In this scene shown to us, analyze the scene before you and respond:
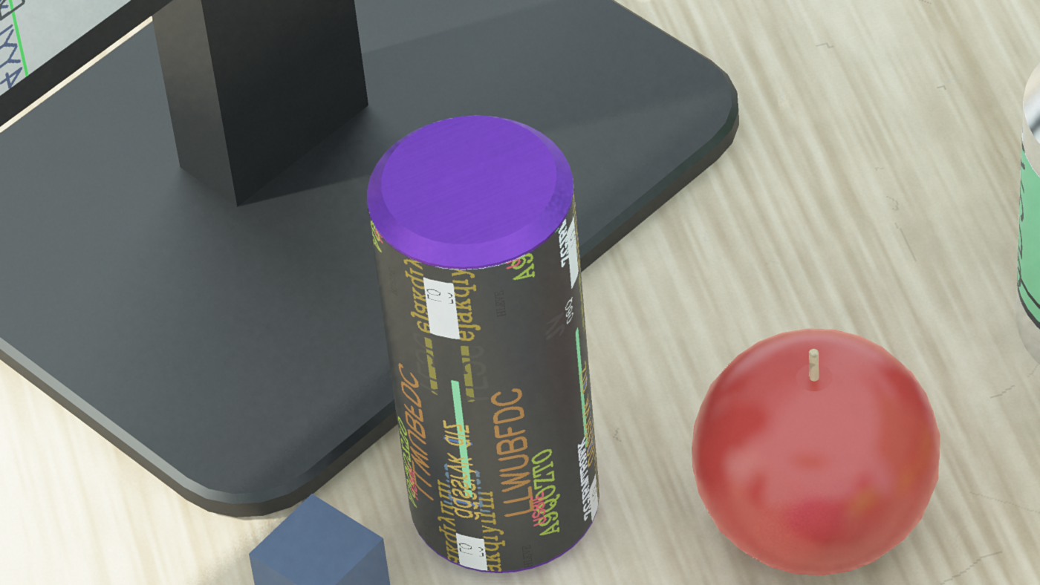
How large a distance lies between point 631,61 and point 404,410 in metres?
0.193

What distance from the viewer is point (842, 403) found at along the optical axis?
3.557 feet

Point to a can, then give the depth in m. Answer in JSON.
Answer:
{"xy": [486, 341], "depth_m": 1.053}

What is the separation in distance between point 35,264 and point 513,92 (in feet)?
0.505

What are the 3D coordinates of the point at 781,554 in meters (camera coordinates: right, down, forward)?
(0.070, 0.070, 1.095)

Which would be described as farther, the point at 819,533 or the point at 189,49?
the point at 189,49

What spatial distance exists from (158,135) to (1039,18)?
27.2 cm

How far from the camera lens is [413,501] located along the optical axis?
3.698 feet

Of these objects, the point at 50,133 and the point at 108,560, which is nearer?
the point at 108,560

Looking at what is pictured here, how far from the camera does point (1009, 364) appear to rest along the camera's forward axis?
1.169m

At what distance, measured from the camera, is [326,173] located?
122.3cm

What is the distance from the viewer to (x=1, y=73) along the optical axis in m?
1.087

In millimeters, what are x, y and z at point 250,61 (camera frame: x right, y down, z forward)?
(-78, -67, 1185)

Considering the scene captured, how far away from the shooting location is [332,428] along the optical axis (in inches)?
45.54

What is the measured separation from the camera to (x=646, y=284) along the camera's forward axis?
1.198 metres

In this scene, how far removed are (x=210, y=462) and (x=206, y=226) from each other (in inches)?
3.57

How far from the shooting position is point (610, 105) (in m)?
1.234
